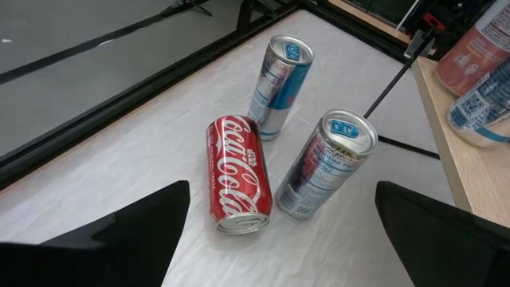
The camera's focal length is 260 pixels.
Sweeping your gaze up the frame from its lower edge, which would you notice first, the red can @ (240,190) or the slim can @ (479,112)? The red can
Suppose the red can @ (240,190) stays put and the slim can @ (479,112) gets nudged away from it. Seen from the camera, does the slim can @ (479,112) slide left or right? Right
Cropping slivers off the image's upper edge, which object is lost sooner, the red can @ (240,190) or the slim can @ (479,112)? The slim can
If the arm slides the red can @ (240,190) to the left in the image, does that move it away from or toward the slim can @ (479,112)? Away from
